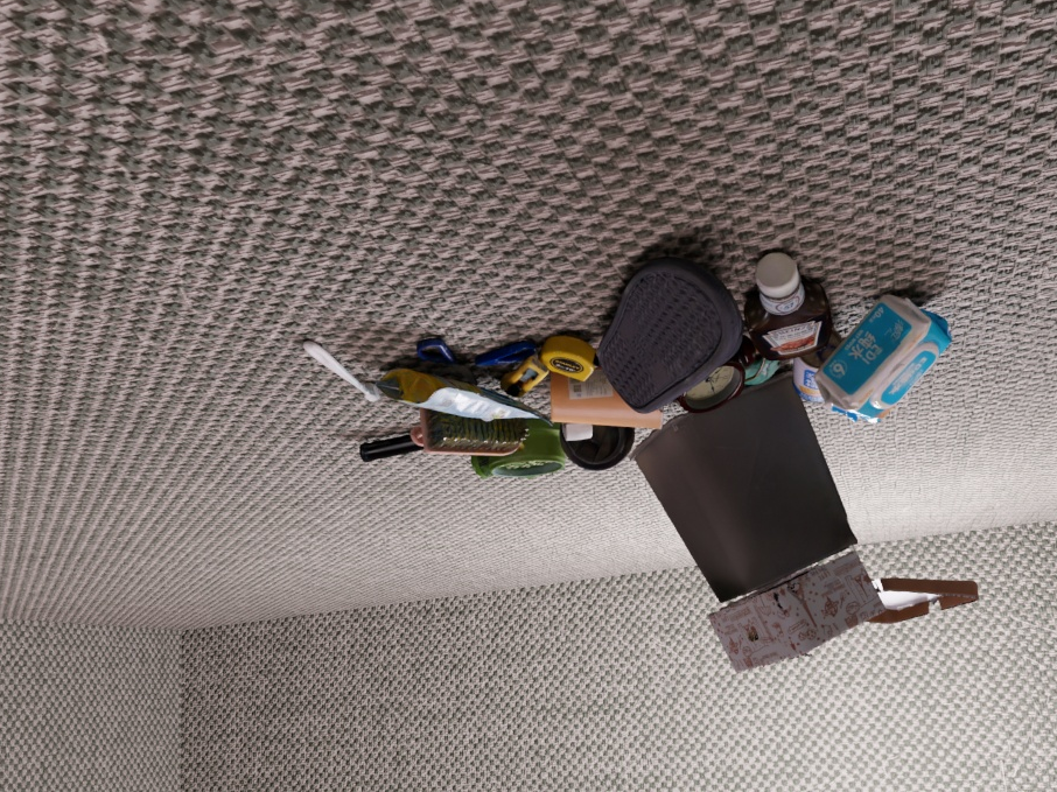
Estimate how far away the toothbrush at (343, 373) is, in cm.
111.8
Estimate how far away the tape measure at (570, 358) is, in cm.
110.0
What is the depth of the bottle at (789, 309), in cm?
100.8
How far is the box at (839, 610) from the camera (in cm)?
125.8
